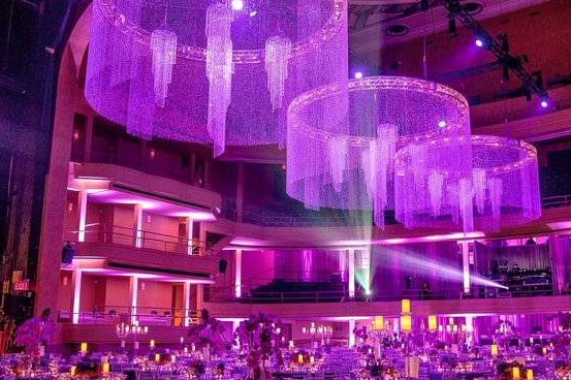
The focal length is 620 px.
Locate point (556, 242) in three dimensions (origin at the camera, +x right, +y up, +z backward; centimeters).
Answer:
(951, -183, -2139)

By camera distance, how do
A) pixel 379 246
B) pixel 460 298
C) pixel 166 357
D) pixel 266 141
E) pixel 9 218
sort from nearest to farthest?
pixel 266 141
pixel 166 357
pixel 9 218
pixel 460 298
pixel 379 246

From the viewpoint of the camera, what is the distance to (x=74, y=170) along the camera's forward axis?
18.3 m

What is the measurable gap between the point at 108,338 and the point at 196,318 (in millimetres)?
4198

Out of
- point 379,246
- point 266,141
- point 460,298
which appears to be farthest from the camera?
point 379,246

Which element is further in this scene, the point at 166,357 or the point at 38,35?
the point at 38,35

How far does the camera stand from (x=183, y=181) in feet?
82.9

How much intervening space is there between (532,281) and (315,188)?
1566 centimetres

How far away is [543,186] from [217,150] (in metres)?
17.5

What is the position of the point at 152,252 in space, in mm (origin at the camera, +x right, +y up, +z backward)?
(-3989, -1883, -18996)

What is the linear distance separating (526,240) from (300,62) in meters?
18.5

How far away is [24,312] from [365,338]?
25.9 ft

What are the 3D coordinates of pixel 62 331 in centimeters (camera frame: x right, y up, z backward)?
(-560, -358, -1603)

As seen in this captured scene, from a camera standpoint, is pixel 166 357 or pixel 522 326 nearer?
pixel 166 357

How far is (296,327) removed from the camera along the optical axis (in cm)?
2527

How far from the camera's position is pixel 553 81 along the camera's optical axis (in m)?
22.1

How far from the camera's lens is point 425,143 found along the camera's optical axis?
1121cm

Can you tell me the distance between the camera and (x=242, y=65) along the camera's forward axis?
31.0ft

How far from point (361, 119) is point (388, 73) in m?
13.2

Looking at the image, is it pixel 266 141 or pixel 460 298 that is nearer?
pixel 266 141

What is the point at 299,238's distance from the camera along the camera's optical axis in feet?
78.9

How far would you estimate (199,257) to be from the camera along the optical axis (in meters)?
20.5

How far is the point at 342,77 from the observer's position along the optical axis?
7379 mm
